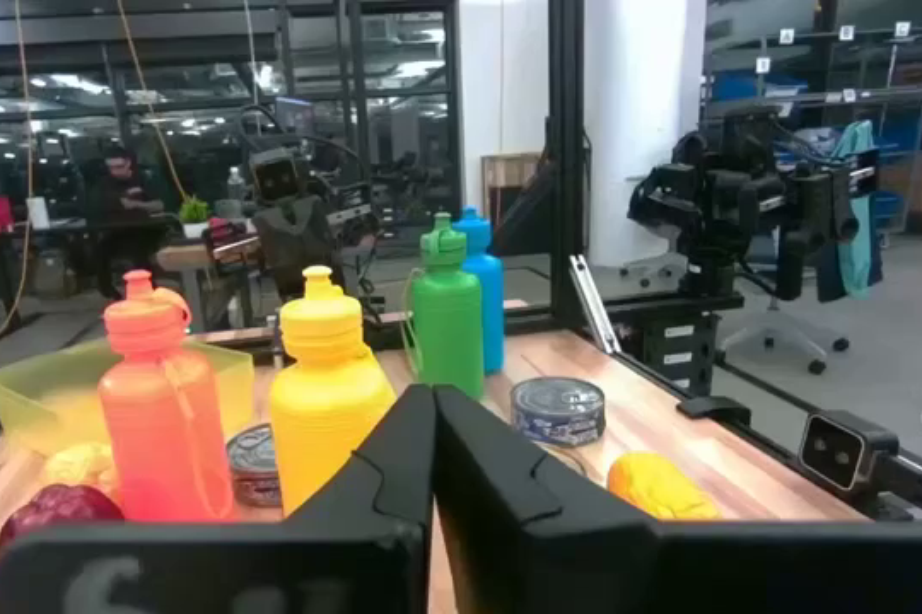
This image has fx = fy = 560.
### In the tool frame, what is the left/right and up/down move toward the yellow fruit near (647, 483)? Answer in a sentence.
For the TCP to aim directly at the yellow fruit near (647, 483), the required in-plane correction is 158 millimeters right and 171 millimeters down.

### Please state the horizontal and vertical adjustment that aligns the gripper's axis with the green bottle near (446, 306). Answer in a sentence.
The in-plane displacement from the gripper axis to the green bottle near (446, 306) amounts to 45 millimeters right and 121 millimeters down.

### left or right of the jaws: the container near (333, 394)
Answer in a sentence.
The side of the gripper that the container near (333, 394) is on is the left.

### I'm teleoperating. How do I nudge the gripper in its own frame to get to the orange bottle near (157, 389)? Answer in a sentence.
In gripper coordinates, the offset from the fingertips to the orange bottle near (157, 389) is 155 millimeters left, 107 millimeters down and 210 millimeters forward.

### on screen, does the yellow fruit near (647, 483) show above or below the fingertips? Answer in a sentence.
In the picture, the yellow fruit near (647, 483) is below the fingertips.

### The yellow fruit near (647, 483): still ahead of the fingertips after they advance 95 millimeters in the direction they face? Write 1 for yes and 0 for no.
1

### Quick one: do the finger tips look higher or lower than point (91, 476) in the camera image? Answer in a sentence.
The finger tips are higher in the camera image.

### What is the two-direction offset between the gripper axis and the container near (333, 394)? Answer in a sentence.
The in-plane displacement from the gripper axis to the container near (333, 394) amounts to 41 millimeters left and 91 millimeters down.

